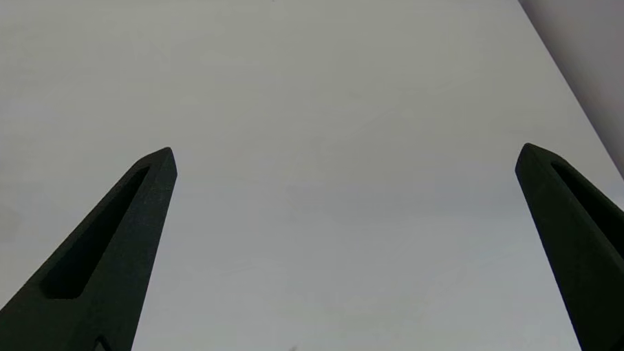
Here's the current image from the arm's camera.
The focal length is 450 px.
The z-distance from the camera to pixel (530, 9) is 69.7 centimeters.
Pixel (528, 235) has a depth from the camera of 38.9 centimeters.
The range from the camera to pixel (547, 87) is 54.0 centimeters.
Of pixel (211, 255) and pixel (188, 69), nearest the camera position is pixel (211, 255).
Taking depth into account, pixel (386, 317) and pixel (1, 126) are 44.6 centimeters apart.
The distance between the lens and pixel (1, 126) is 47.3 centimeters.
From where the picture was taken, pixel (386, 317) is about 33.4 centimeters away.
